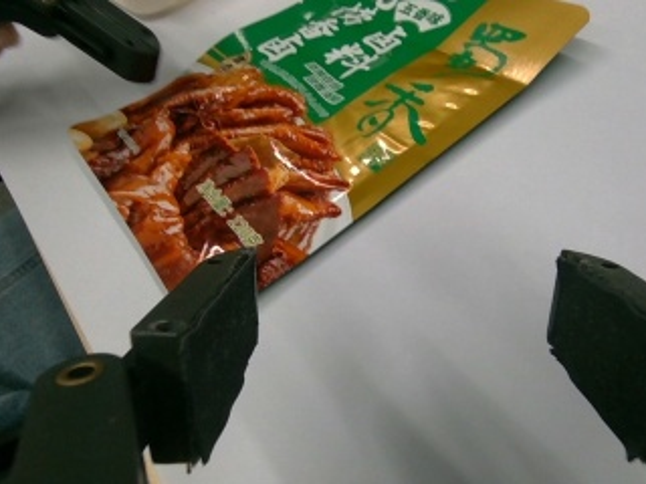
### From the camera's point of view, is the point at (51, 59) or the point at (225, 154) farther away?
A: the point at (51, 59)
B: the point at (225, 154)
A: the point at (51, 59)

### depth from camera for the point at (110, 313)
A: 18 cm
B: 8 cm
A: 18 cm

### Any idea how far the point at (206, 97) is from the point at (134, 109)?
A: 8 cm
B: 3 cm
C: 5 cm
C: 5 cm

